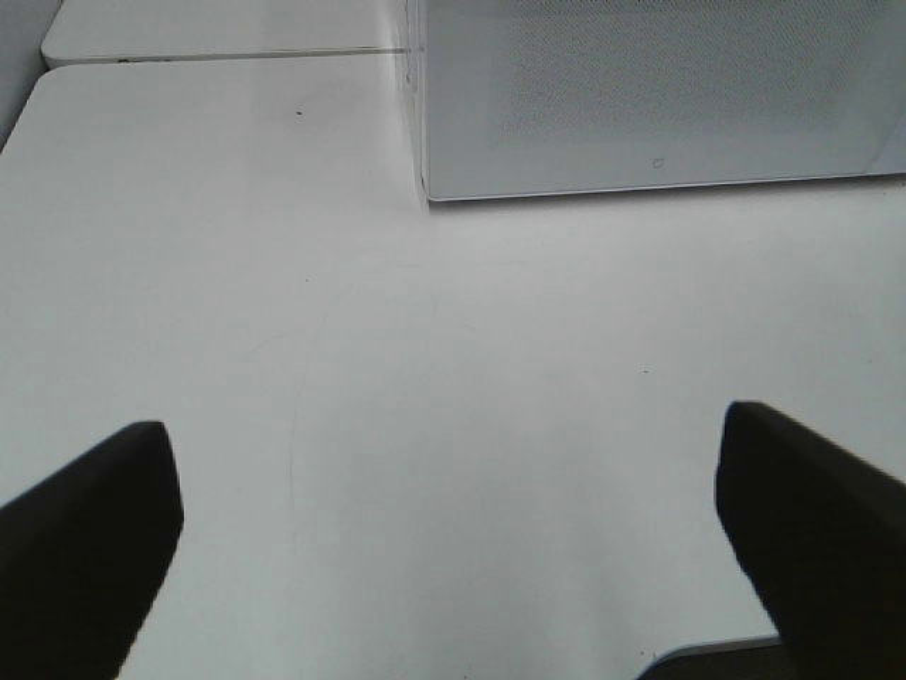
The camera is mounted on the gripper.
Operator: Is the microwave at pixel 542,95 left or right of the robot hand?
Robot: Right, no doubt.
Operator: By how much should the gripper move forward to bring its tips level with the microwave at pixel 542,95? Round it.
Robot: The microwave at pixel 542,95 is 0.38 meters ahead.
